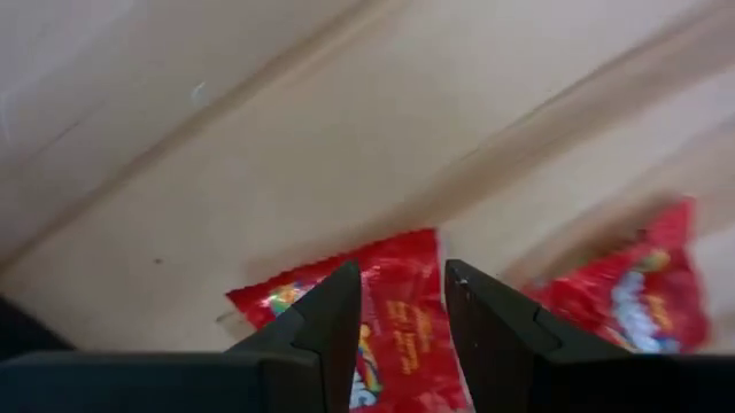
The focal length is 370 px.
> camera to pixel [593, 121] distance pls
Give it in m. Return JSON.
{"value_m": 0.123}
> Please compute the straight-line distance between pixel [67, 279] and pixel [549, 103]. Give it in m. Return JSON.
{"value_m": 0.167}
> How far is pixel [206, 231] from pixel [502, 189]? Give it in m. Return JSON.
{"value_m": 0.100}
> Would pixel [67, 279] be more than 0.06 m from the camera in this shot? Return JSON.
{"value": true}
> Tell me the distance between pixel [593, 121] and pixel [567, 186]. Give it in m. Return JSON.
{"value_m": 0.023}
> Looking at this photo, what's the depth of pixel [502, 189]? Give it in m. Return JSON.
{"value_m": 0.128}
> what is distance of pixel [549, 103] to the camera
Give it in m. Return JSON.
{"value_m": 0.119}
